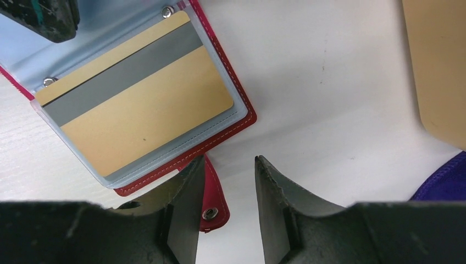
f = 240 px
From one end to the other, the gold card near (148, 91) is roughly 8.5 cm.
The true width of the gold card near (148, 91) is 5.4 cm.
The gold card near (148, 91) lies at roughly 12.2 cm from the camera.
